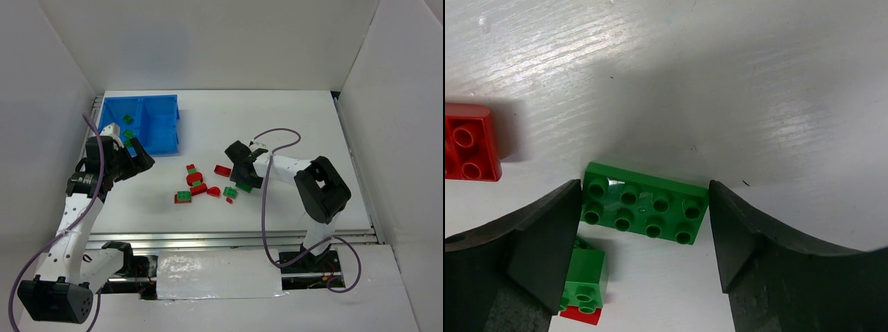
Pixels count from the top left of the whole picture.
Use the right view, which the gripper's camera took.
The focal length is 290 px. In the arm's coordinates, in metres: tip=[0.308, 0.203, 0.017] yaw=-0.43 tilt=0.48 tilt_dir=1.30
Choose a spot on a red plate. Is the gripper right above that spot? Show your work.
Red plate: at (452, 149)
Where the gripper would land: (644, 188)
Offset right in the image ≈ -0.082 m
Offset up in the image ≈ 0.026 m
Image right, in the arm's axes = (cos(yaw), sin(yaw)) = (cos(-0.43), sin(-0.43)) = (0.909, -0.417)
Image up, in the arm's axes = (-sin(yaw), cos(yaw)) = (0.417, 0.909)
Move = offset right × image right + offset up × image up = -0.082 × (0.909, -0.417) + 0.026 × (0.417, 0.909) = (-0.064, 0.058) m
New position = tip + move = (0.308, 0.203) + (-0.064, 0.058) = (0.244, 0.261) m
Distance to move = √((-0.064)² + 0.058²) = 0.086 m
Lined up (within 0.02 m)? 0.086 ≥ 0.02, so no
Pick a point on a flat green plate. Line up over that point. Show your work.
Flat green plate: at (643, 212)
Where the gripper would land: (644, 188)
Offset right in the image ≈ 0.001 m
Offset up in the image ≈ -0.011 m
Image right, in the arm's axes = (cos(yaw), sin(yaw)) = (cos(-0.43), sin(-0.43)) = (0.909, -0.417)
Image up, in the arm's axes = (-sin(yaw), cos(yaw)) = (0.417, 0.909)
Move = offset right × image right + offset up × image up = 0.001 × (0.909, -0.417) + (-0.011) × (0.417, 0.909) = (-0.004, -0.010) m
New position = tip + move = (0.308, 0.203) + (-0.004, -0.010) = (0.304, 0.193) m
Distance to move = √((-0.004)² + (-0.010)²) = 0.011 m
Already lined up (within 0.02 m)? 0.011 < 0.02, so yes
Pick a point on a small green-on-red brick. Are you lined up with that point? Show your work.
Small green-on-red brick: at (584, 291)
Where the gripper would land: (644, 188)
Offset right in the image ≈ -0.029 m
Offset up in the image ≈ -0.050 m
Image right, in the arm's axes = (cos(yaw), sin(yaw)) = (cos(-0.43), sin(-0.43)) = (0.909, -0.417)
Image up, in the arm's axes = (-sin(yaw), cos(yaw)) = (0.417, 0.909)
Move = offset right × image right + offset up × image up = -0.029 × (0.909, -0.417) + (-0.050) × (0.417, 0.909) = (-0.047, -0.033) m
New position = tip + move = (0.308, 0.203) + (-0.047, -0.033) = (0.261, 0.170) m
Distance to move = √((-0.047)² + (-0.033)²) = 0.057 m
Lined up (within 0.02 m)? 0.057 ≥ 0.02, so no
